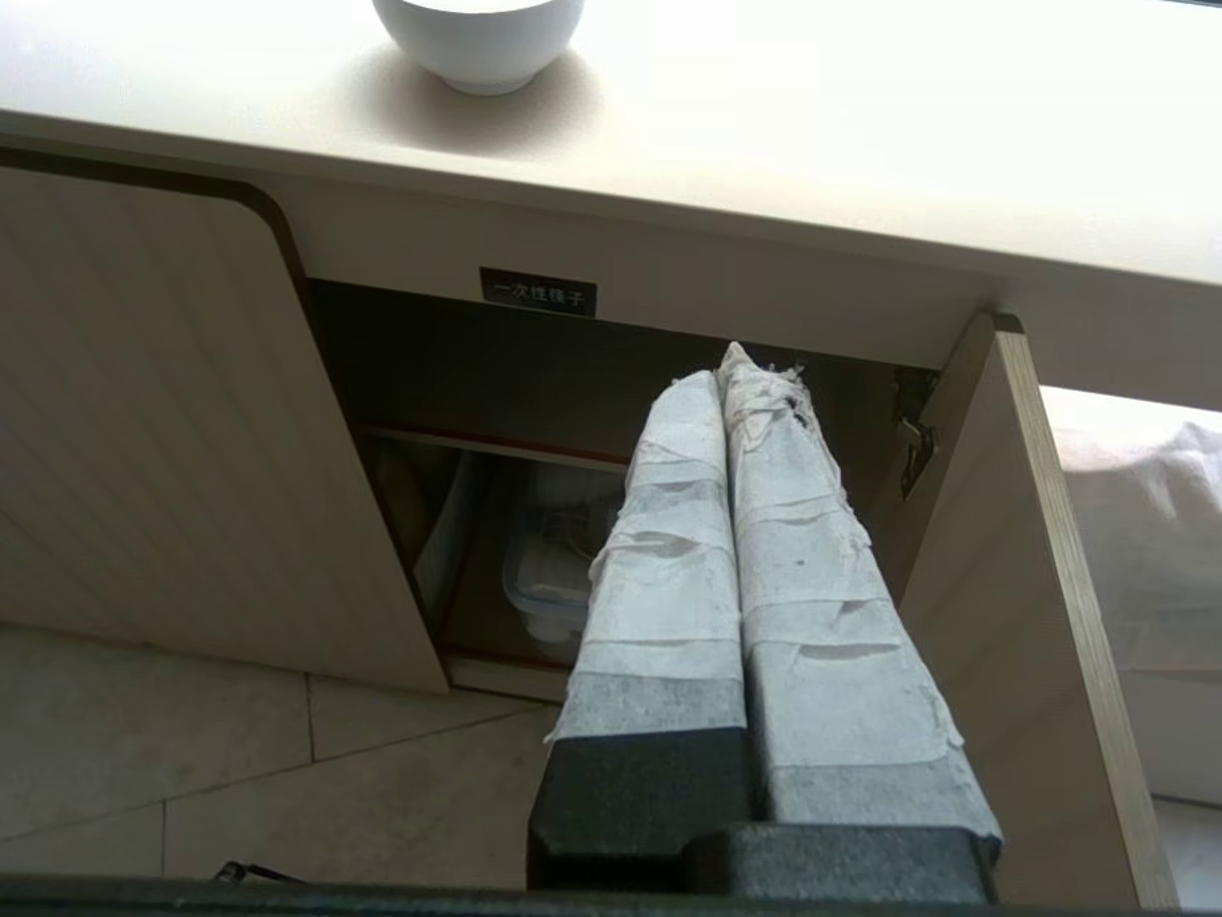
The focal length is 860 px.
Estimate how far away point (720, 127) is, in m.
0.445
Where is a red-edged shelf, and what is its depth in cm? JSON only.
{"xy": [488, 447], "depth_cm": 84.2}
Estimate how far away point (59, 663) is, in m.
1.180
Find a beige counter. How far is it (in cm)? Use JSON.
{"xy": [809, 119], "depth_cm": 45.5}
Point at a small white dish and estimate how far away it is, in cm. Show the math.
Location: (477, 19)
Edges: (384, 26), (577, 26)
Span in pixels = 577 − 384 = 193 px
True span ≈ 9.1 cm
Depth = focal length × true span ÷ span in pixels = 860 × 9.1 ÷ 193 = 40.5 cm
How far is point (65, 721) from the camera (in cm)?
113.8
